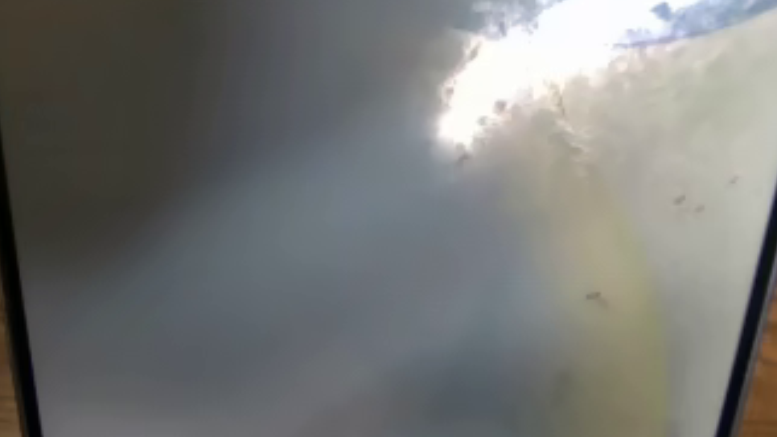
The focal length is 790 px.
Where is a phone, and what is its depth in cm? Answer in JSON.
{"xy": [387, 310], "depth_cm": 8.1}
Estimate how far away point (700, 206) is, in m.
0.08
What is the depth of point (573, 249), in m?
0.08
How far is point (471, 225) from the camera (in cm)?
7.7
